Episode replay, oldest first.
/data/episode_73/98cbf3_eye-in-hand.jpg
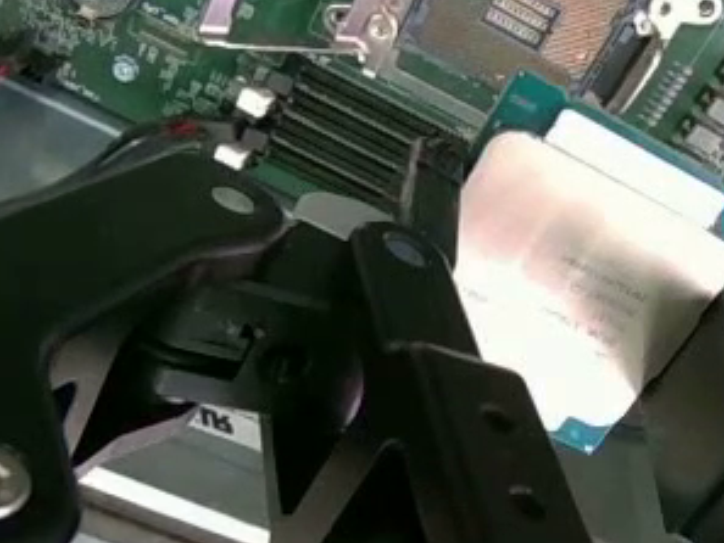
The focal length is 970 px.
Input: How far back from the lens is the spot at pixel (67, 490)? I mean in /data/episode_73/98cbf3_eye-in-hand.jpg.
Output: Approx. 6.9 cm.
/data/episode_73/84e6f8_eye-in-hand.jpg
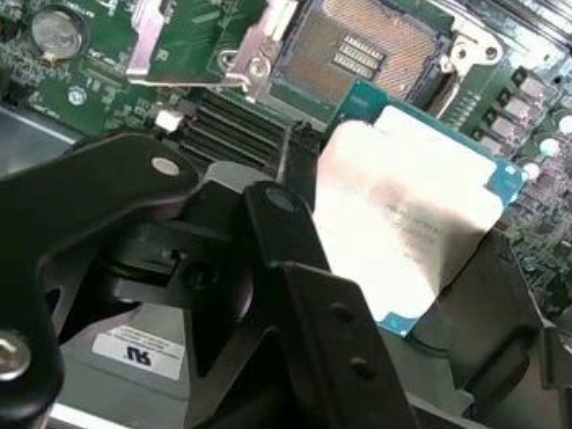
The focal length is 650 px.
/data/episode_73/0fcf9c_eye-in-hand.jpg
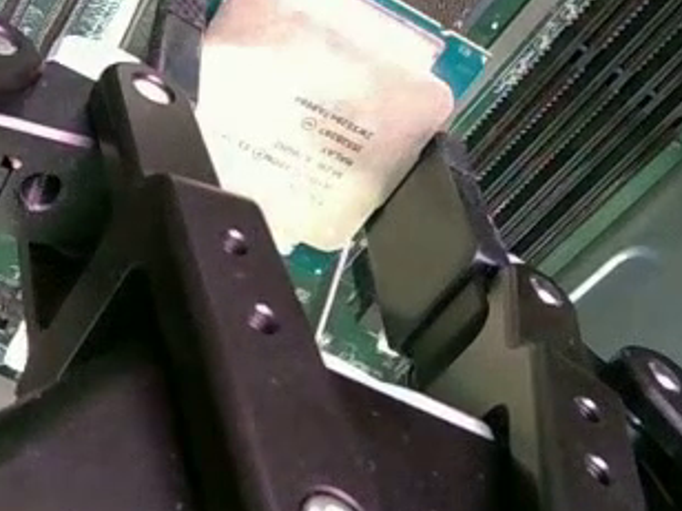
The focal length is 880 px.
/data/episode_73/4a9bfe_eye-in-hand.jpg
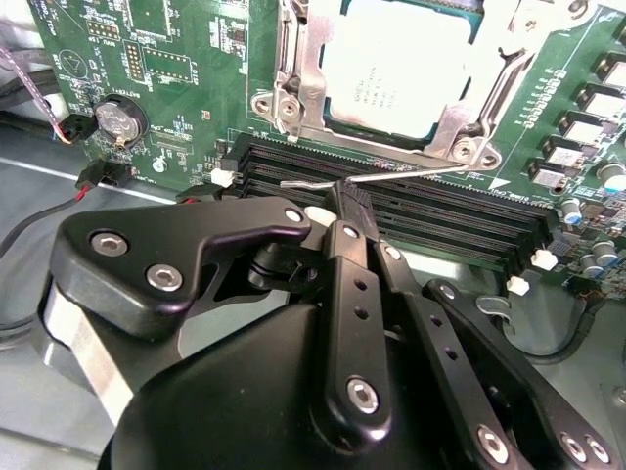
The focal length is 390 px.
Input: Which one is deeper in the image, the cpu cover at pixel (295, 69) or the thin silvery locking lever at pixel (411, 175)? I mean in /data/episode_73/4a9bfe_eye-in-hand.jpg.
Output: The thin silvery locking lever.
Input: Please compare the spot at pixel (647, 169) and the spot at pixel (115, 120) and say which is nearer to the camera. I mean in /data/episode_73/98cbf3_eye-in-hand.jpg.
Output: The spot at pixel (647, 169).
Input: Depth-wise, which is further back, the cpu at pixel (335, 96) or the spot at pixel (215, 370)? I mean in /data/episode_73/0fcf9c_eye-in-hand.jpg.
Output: The cpu at pixel (335, 96).
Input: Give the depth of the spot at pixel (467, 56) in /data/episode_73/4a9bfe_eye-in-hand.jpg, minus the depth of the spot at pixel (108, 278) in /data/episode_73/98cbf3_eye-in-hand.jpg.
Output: 3.2 cm.
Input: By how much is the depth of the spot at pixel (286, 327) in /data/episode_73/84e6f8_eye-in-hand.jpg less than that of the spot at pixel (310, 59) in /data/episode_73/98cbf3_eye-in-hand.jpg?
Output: 22.0 cm.
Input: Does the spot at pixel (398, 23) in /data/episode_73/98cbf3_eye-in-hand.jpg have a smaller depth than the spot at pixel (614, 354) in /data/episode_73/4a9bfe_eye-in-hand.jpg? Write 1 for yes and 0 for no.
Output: 0
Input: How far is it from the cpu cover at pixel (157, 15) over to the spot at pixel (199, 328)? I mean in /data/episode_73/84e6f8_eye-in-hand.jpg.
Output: Approx. 13.8 cm.
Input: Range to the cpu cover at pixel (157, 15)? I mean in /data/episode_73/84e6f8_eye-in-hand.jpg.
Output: Approx. 21.9 cm.
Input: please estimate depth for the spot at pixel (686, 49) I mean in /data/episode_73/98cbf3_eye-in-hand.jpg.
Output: Approx. 28.8 cm.
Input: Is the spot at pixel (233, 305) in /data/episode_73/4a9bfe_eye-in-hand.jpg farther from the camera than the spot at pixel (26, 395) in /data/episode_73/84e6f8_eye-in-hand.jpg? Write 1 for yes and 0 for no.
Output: 1
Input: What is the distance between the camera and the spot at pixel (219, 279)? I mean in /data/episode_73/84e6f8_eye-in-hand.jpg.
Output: Approx. 11.2 cm.
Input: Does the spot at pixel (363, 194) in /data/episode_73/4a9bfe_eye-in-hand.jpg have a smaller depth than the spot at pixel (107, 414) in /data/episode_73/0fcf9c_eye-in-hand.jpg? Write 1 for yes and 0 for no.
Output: 0
